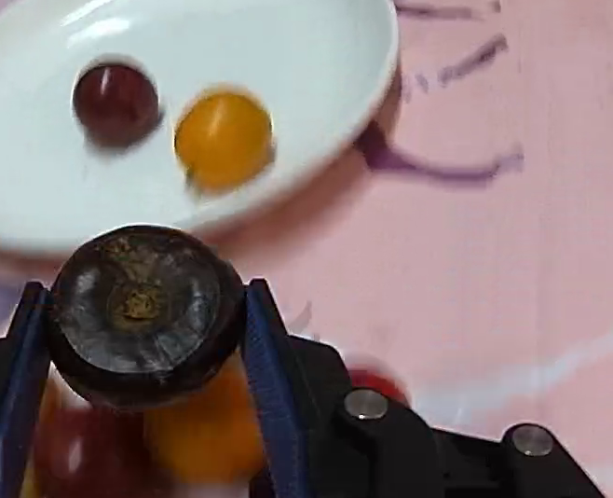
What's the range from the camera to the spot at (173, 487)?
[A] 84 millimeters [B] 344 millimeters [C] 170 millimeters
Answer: C
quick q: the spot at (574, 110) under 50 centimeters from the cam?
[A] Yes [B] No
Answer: A
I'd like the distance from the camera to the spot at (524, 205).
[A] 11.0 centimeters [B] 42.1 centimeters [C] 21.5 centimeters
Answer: C
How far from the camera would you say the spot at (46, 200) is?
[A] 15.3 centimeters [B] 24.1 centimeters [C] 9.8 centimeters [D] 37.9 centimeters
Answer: B
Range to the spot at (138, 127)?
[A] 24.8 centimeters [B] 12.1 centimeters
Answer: A
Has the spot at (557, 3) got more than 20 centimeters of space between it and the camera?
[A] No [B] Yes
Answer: B
